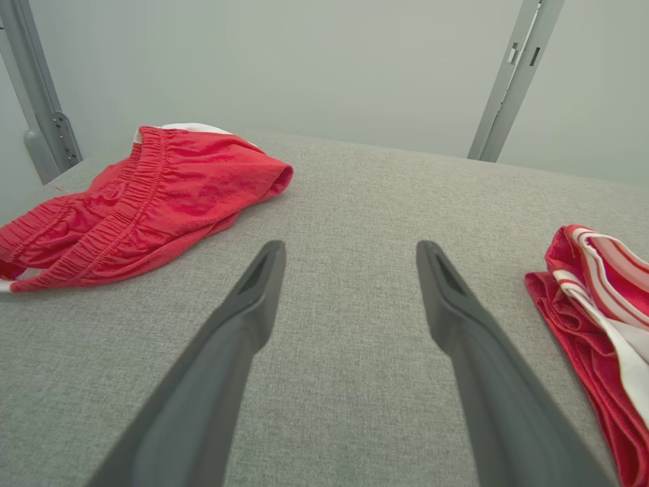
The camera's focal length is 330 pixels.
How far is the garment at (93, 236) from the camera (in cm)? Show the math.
Actual size ≈ 20.2 cm
Endpoints: (11, 291), (242, 139)
Apparent size = √((242 - 11)² + (291 - 139)²) = 277 px
Distance from the camera = focal length · actual size / apparent size = 330 · 20.2 / 277 = 24.1 cm
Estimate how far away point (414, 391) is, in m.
0.19
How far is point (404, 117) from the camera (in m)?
0.74
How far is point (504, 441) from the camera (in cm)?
5.6
